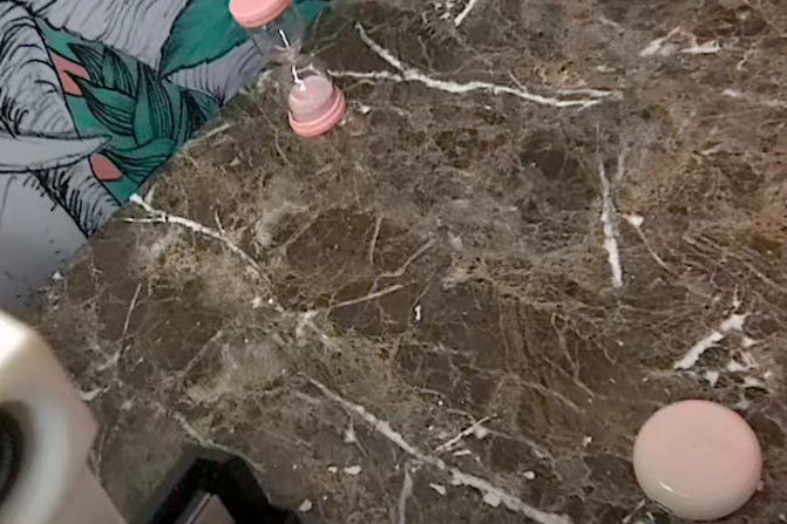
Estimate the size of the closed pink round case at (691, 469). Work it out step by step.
Physical size ≈ 4.8 cm
Opposite edges: (665, 509), (731, 411)
Apparent size = √((731 − 665)² + (509 − 411)²) = 118 px
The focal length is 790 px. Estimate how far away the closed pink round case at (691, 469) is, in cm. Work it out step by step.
Depth = focal length × physical size ÷ apparent size = 790 × 4.8 ÷ 118 = 32.1 cm
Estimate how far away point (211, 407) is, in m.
0.482
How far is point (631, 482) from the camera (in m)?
0.356
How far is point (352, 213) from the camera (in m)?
0.519
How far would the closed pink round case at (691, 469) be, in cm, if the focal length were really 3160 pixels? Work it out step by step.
Depth = focal length × physical size ÷ apparent size = 3160 × 4.8 ÷ 118 = 128.5 cm
